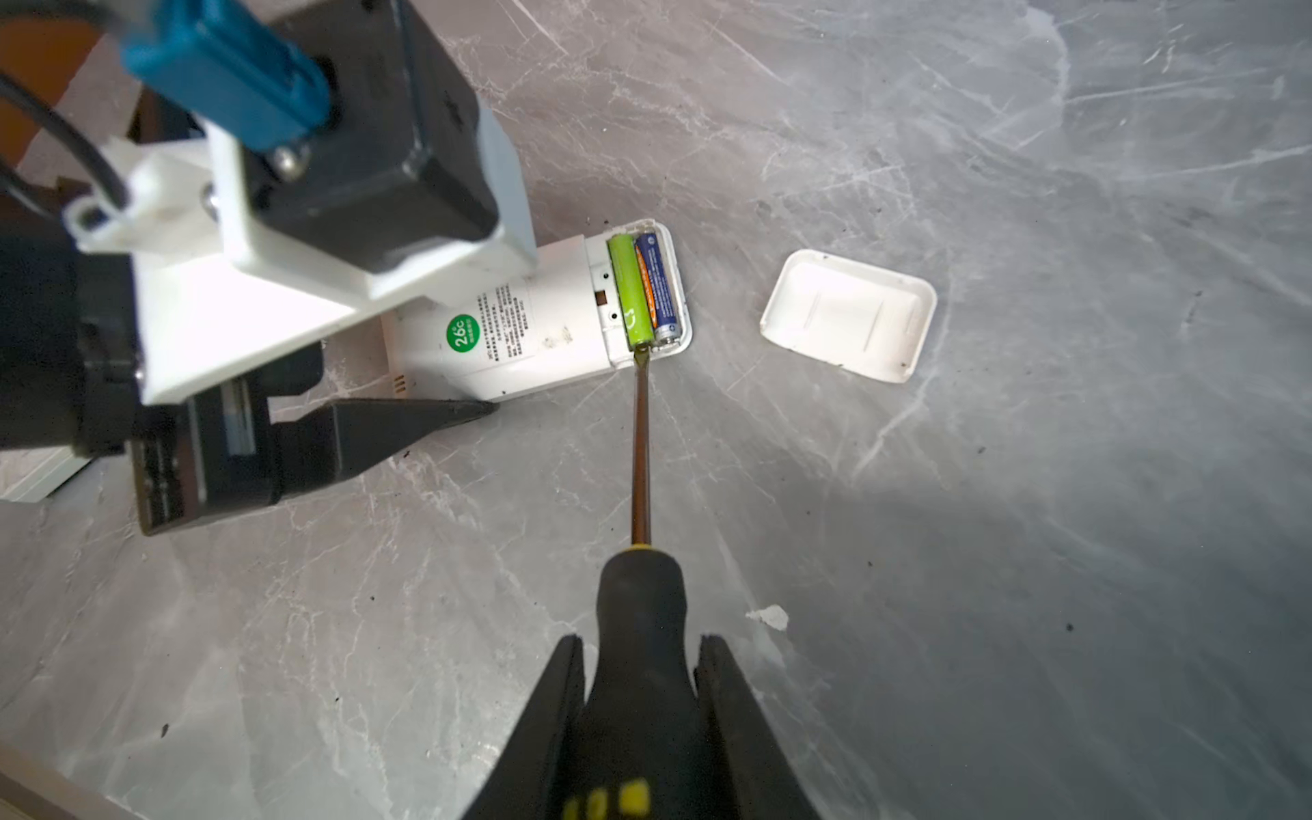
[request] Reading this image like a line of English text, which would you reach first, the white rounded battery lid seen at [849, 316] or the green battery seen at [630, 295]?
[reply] The green battery.
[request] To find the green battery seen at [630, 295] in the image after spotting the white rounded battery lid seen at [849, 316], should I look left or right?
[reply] Left.
